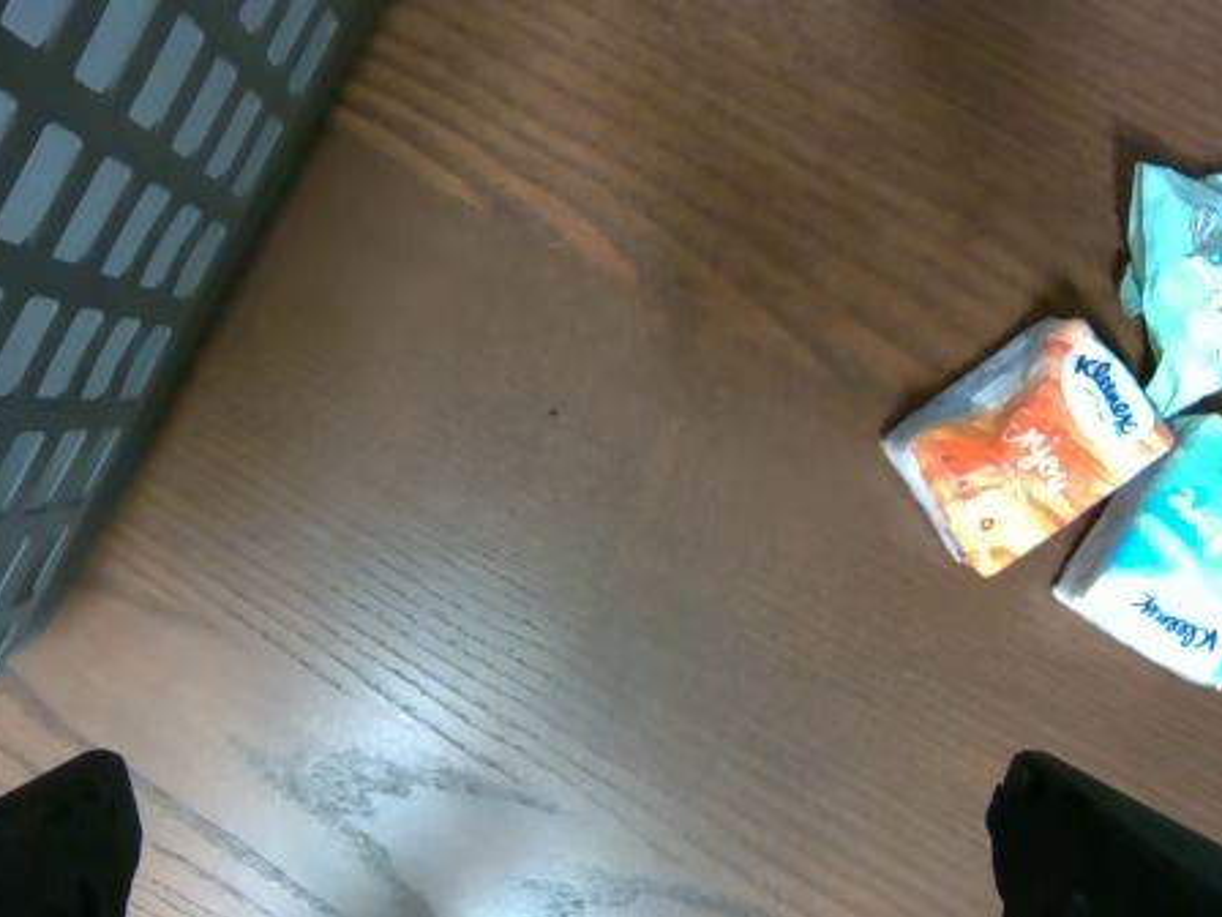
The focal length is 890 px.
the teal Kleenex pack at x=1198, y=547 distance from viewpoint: 10.7 in
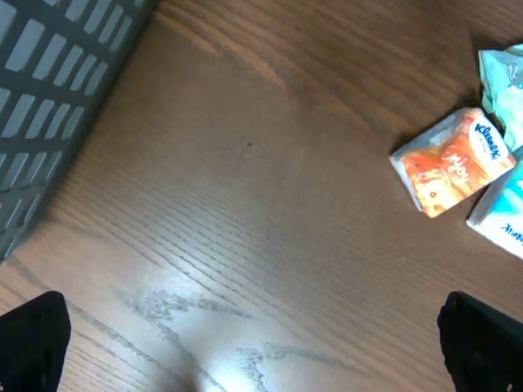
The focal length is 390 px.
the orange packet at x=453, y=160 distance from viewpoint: 10.7 in
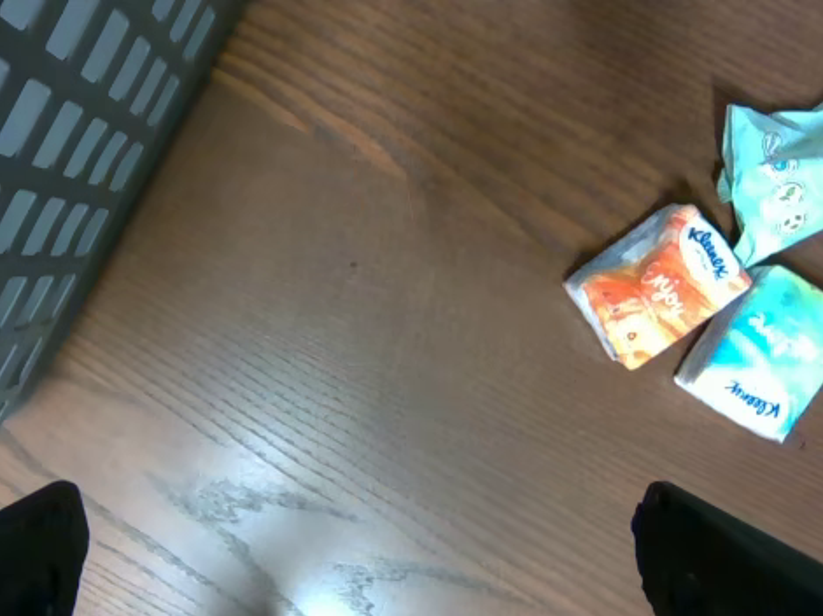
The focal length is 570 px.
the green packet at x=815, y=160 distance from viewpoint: 10.3 in
